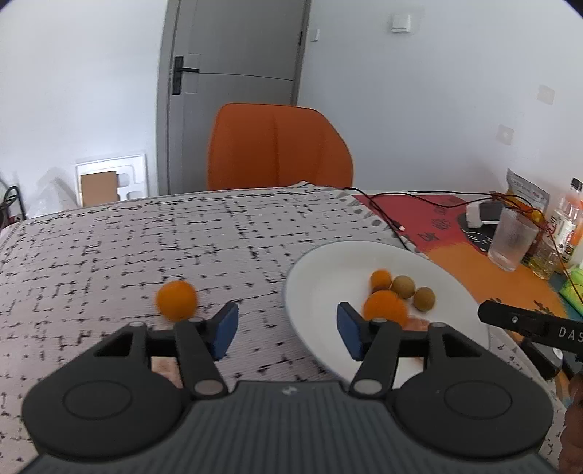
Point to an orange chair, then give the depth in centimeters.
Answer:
(276, 145), 77.1 centimeters

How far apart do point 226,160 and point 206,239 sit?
0.361 meters

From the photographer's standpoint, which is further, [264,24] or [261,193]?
[264,24]

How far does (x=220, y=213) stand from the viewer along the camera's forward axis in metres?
0.397

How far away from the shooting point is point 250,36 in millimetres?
1254

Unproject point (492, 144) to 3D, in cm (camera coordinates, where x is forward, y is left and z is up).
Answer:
(60.7, -61.6, 29.8)

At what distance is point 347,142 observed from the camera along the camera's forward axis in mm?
1255

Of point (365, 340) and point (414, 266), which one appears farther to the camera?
point (414, 266)

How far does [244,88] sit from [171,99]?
1.457 ft

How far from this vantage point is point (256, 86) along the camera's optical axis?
1451mm

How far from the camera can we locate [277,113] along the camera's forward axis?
30.02 inches

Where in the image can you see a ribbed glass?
(512,237)

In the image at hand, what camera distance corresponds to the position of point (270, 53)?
53.82 inches

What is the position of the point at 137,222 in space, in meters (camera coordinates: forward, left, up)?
(0.356, 0.223, 0.031)

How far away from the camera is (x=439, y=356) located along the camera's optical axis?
0.219 ft

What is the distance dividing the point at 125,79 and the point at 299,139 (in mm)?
1150

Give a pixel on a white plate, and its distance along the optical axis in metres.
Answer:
[364,255], 0.302 metres

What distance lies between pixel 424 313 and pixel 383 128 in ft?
3.216

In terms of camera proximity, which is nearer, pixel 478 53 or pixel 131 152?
pixel 478 53

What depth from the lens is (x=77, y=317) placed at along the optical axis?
0.191m
